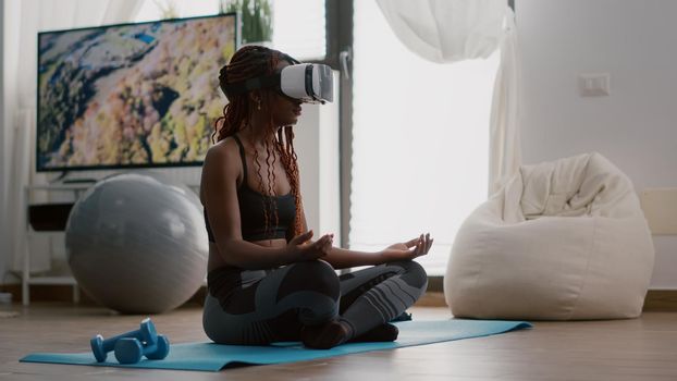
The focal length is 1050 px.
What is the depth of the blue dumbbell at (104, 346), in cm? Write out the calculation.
Endpoints: (93, 356), (159, 335)
Physical size ~ 16.4 cm
Apparent size = sqrt((159 - 93)**2 + (356 - 335)**2) = 69 px
Distance from the camera = focal length * physical size / apparent size = 1050 * 16.4 / 69 = 249.6 cm
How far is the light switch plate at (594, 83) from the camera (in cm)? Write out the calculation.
Endpoints: (578, 85), (610, 85)
Physical size ~ 15.5 cm
Apparent size = 610 - 578 = 32 px
Distance from the camera = focal length * physical size / apparent size = 1050 * 15.5 / 32 = 508.6 cm
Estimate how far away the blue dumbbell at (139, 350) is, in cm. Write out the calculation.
Endpoints: (114, 351), (169, 347)
Physical size ~ 13.0 cm
Apparent size = sqrt((169 - 114)**2 + (351 - 347)**2) = 55 px
Distance from the camera = focal length * physical size / apparent size = 1050 * 13.0 / 55 = 248.2 cm
